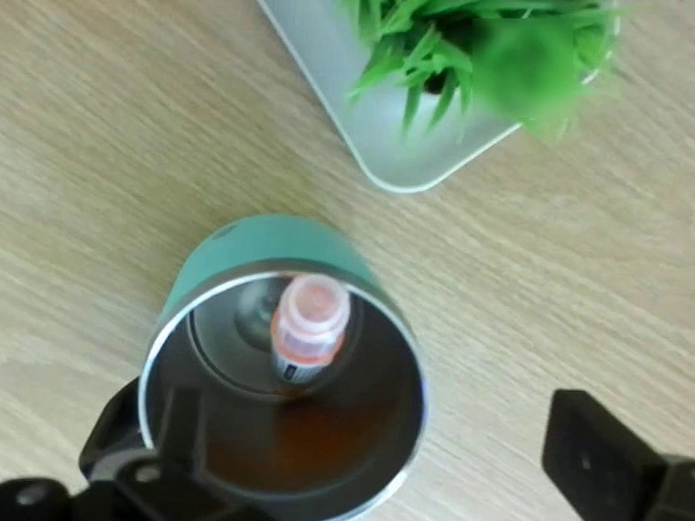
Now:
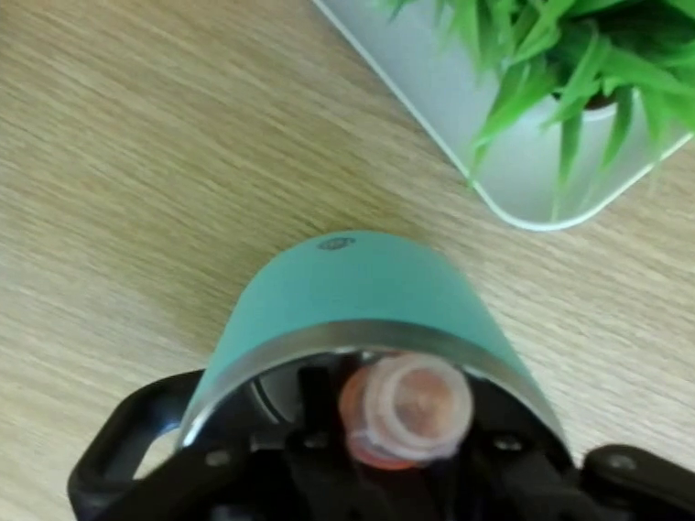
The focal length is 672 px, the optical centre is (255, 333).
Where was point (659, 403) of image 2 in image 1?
[471, 343]
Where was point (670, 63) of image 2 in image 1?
[478, 58]
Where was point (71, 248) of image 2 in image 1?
[20, 159]
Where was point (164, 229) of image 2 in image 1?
[103, 153]
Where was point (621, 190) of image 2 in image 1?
[455, 170]
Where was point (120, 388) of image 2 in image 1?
[46, 290]
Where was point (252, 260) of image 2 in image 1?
[173, 190]
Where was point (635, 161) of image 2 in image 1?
[466, 149]
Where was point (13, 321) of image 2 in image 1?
out of view
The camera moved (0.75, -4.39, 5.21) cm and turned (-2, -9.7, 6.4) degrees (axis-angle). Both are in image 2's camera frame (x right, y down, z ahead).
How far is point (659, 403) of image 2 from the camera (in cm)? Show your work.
Same point in image 1: (471, 343)
Lens distortion: small
With the camera's turn undone = (471, 343) rotated by (2, 9.7, -6.4) degrees = (603, 287)
Parallax in y = 287 - 403 = -116 px
Pixels from centre = 287 - 333 = -46 px
Depth = (focal length * move down - pixels from centre * move ahead) / parallax = (672 * (-4.39) - (-46) * 5.21) / (-116) = (-2950.08 - (-239.66)) / (-116) = -2710.42 / (-116) = 23.4 cm
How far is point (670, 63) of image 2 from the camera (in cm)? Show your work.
Same point in image 1: (478, 58)
Lens distortion: small
With the camera's turn undone = (478, 58) rotated by (2, 9.7, -6.4) degrees = (580, -23)
Parallax in x = 580 - 670 = -90 px
Pixels from centre = 580 - 255 = 325 px
Depth = (focal length * move right - pixels from centre * move ahead) / parallax = (672 * 0.75 - 325 * 5.21) / (-90) = (504 - 1693.25) / (-90) = -1189.25 / (-90) = 13.2 cm
